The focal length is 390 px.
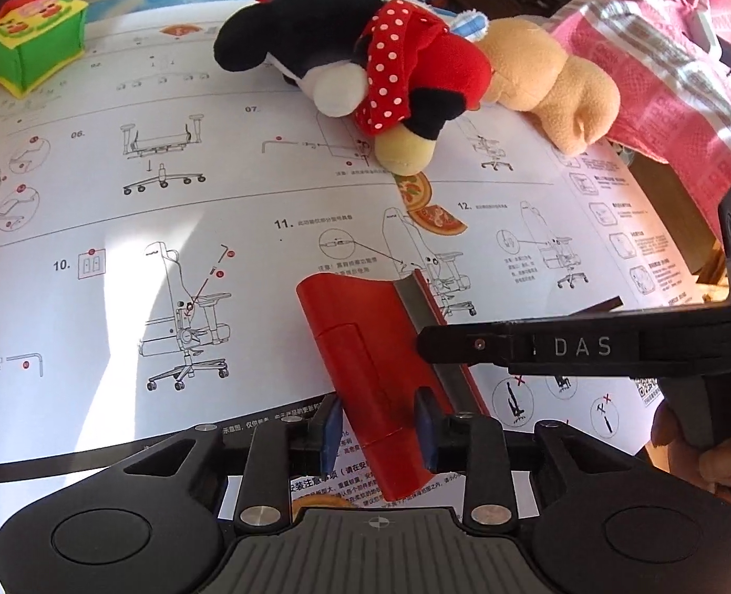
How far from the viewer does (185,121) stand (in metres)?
0.24

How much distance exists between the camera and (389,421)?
0.14 metres

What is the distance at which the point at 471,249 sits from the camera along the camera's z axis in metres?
0.26

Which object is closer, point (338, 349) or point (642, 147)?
point (338, 349)

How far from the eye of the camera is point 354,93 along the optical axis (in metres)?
0.21

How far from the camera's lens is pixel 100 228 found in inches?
7.28

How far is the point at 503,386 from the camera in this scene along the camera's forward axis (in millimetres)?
220

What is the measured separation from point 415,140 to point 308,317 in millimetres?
149

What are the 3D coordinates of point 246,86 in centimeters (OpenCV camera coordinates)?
(-9.6, -16.9, 27.2)

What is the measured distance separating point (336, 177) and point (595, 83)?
30.0 centimetres

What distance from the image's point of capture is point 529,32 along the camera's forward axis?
12.39 inches

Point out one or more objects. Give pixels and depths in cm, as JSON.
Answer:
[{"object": "tan plush", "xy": [549, 82], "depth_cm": 32.9}, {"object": "Minnie plush", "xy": [360, 55], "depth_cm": 21.1}, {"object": "red box", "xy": [360, 350], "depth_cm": 15.8}, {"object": "instruction sheet", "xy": [150, 213], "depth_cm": 20.0}]

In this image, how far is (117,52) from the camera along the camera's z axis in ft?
0.83

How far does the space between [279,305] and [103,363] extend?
3.81 inches

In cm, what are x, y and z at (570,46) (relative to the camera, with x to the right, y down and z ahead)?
(26.6, -33.4, 38.8)

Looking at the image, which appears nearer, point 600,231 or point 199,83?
point 199,83

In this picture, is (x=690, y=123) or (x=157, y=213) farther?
(x=690, y=123)

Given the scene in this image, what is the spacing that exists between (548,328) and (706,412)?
83 mm
